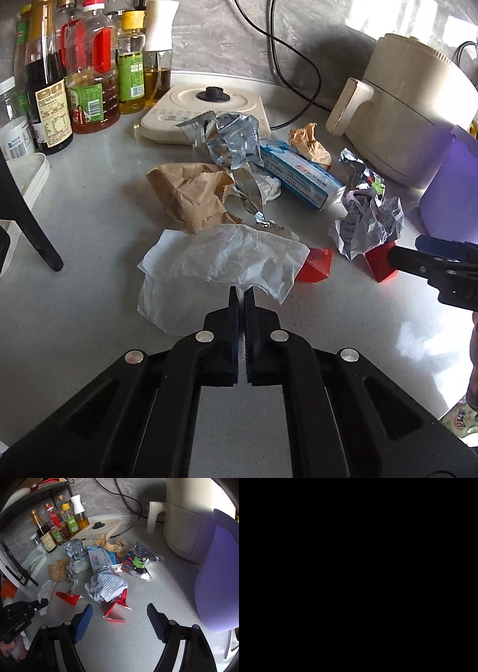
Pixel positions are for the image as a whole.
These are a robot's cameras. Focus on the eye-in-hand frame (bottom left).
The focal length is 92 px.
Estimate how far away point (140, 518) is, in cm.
32.7
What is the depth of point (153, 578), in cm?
18.3
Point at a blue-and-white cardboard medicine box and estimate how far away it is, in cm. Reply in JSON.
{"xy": [101, 560], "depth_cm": 19.3}
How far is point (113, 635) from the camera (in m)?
0.130
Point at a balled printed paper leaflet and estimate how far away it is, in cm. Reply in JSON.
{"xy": [107, 585], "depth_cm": 12.0}
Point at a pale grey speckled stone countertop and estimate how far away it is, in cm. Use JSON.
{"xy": [149, 591], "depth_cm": 16.8}
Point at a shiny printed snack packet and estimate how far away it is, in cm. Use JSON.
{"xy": [140, 563], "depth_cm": 15.9}
